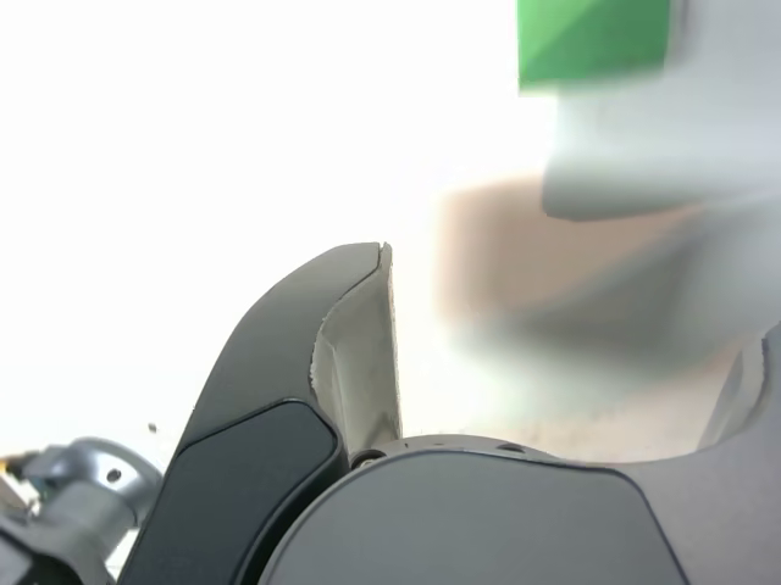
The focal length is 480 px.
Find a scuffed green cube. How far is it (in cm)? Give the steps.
Position in the image: (570, 39)
Edges: (519, 43), (668, 43)
Span in pixels = 668 − 519 = 149 px
Real span ≈ 4.9 cm
Depth = focal length × real span ÷ span in pixels = 480 × 4.9 ÷ 149 = 15.8 cm
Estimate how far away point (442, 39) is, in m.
0.176
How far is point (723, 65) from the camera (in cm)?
15.9
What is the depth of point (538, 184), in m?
0.195
